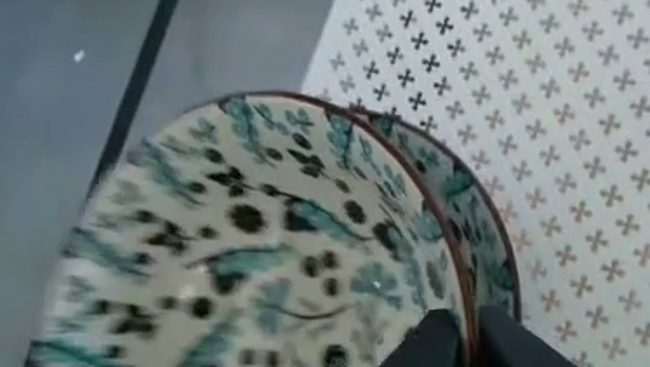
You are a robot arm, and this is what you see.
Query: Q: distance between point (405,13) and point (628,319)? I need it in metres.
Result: ~0.15 m
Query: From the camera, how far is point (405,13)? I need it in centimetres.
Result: ~25 cm
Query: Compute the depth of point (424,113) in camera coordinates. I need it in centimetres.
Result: ~23 cm
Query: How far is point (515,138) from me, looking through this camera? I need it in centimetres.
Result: ~21 cm
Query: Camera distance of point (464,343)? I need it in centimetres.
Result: ~9 cm
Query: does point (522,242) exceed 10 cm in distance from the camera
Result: yes
